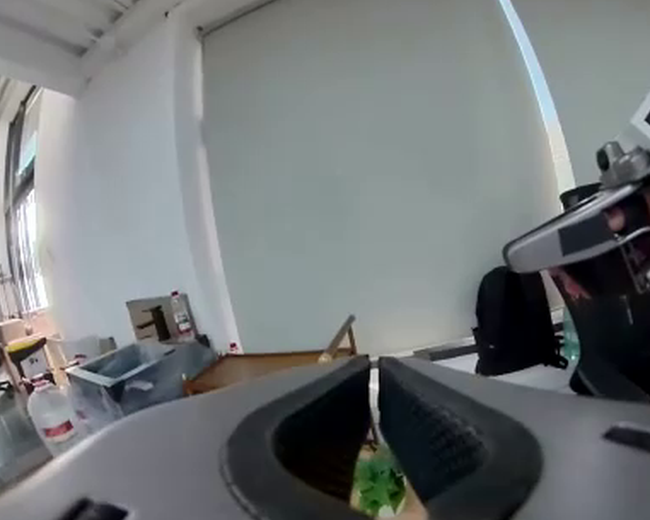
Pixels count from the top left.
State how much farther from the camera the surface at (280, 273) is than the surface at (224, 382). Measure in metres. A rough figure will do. 0.3 m
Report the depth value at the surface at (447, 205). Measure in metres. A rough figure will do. 1.0 m
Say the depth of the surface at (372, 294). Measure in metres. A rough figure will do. 1.2 m
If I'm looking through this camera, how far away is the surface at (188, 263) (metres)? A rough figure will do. 1.2 m
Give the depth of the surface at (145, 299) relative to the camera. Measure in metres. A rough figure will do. 1.4 m
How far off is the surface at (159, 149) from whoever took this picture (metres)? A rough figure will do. 1.2 m
